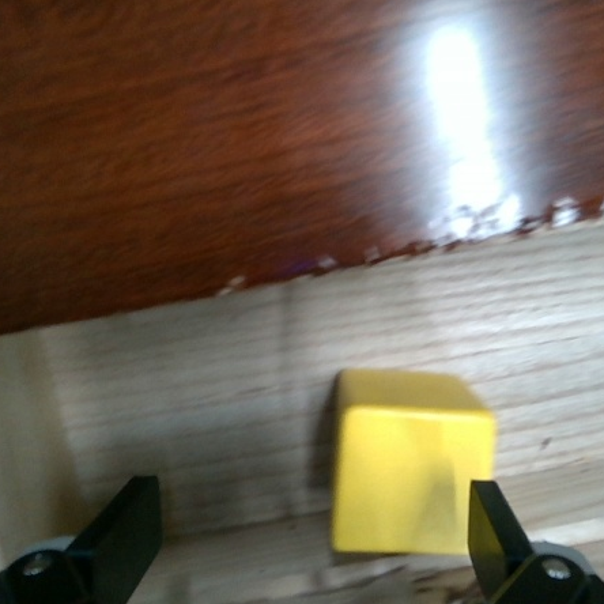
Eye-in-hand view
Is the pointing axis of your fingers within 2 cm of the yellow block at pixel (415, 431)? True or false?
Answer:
False
